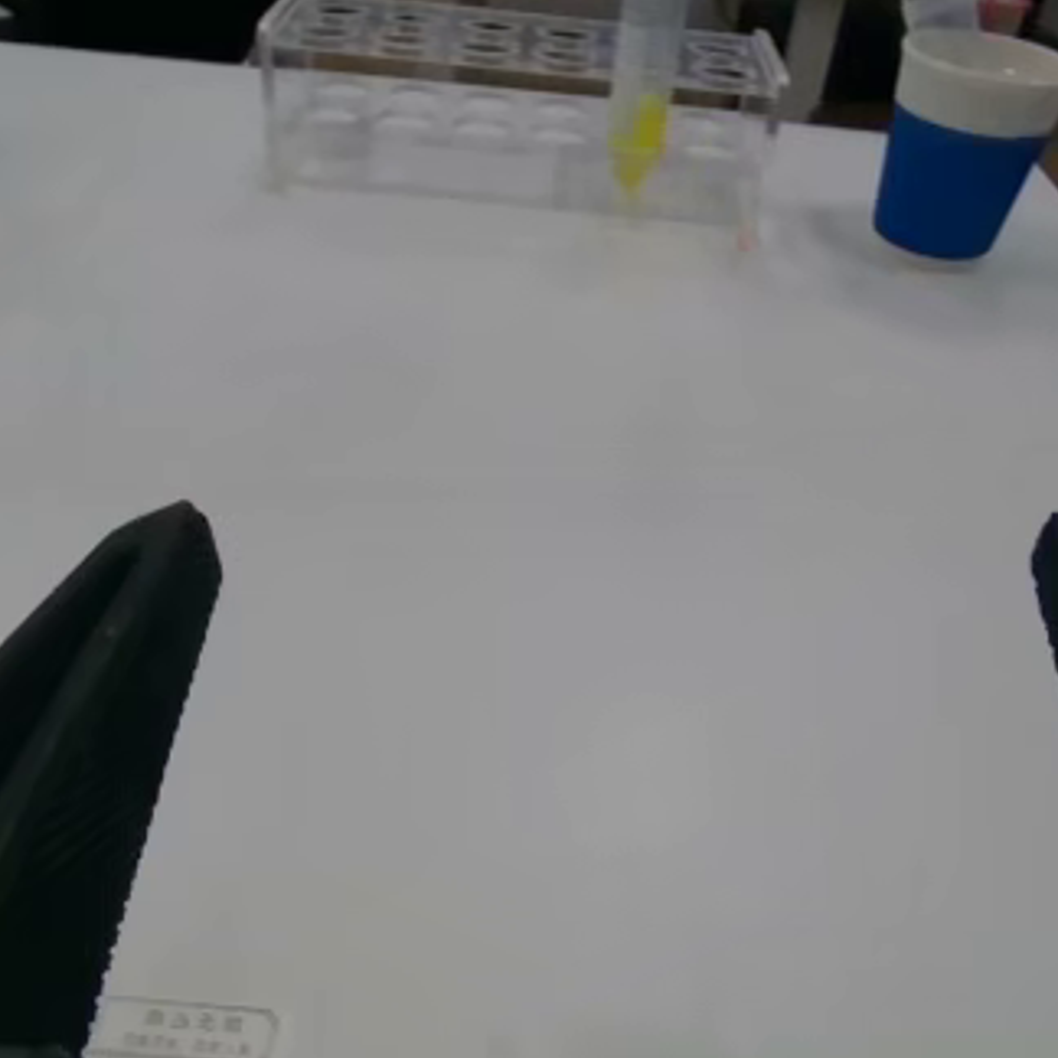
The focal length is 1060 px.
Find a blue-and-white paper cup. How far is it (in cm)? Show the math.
Position in the image: (987, 86)
Opposite edges: (892, 133), (1036, 159)
Size in the image = √((1036 − 892)² + (159 − 133)²) = 146 px
Actual size ≈ 6.4 cm
Distance from the camera = focal length × actual size / size in the image = 1060 × 6.4 / 146 = 46.5 cm
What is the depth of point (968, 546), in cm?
36.0
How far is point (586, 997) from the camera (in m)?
0.233
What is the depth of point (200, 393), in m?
0.384
